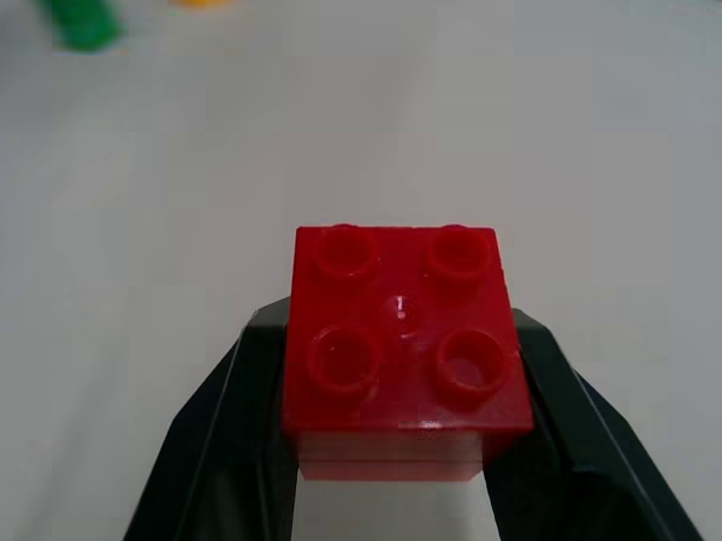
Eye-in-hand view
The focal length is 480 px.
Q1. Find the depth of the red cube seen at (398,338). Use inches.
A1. 2.6

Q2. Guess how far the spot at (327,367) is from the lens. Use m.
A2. 0.065

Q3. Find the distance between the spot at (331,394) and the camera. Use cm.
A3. 6.1

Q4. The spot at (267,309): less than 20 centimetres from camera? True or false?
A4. True

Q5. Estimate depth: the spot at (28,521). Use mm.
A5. 121

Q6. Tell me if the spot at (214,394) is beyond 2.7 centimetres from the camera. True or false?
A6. True

